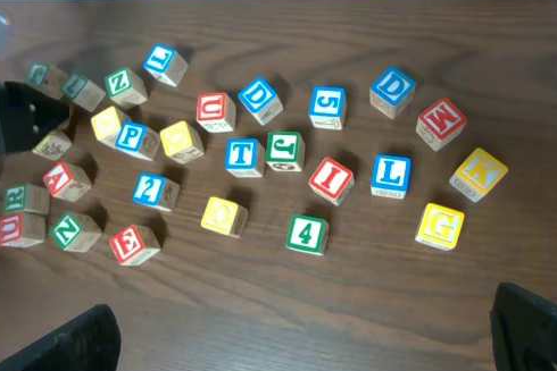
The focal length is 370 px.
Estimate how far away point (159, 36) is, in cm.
44.4
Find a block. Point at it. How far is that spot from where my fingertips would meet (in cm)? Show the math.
Where the fingertips would meet: pixel (292, 326), depth ≈ 9.5 cm
Block: pixel (476, 176), depth ≈ 30.2 cm
Ahead = object depth - fingertip depth = 30.2 - 9.5 = 20.7 cm
Right of the fingertips ≈ 15.1 cm
Down from the fingertips ≈ -4.7 cm
Distance = √(ahead² + right² + down²) = √(20.7² + 15.1² + (-4.7)²) = 26.0 cm
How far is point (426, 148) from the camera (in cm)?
34.7
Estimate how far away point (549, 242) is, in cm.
30.7
